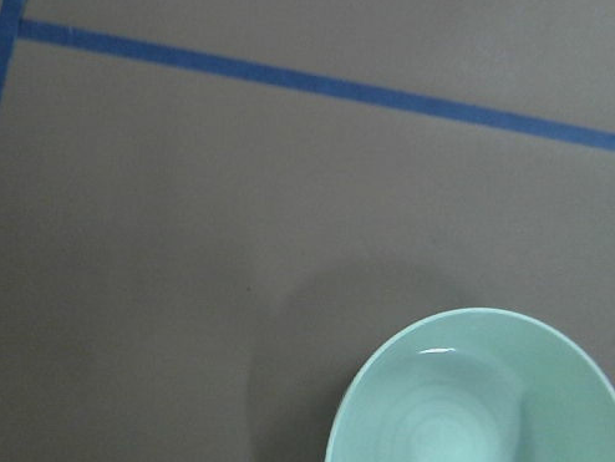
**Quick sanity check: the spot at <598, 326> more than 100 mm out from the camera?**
yep

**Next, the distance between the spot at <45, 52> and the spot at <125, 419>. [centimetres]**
roughly 16.0 cm

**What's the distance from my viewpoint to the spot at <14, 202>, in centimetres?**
Roughly 24.2 cm from the viewpoint.

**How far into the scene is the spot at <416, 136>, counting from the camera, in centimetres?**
Roughly 27.9 cm from the viewpoint.

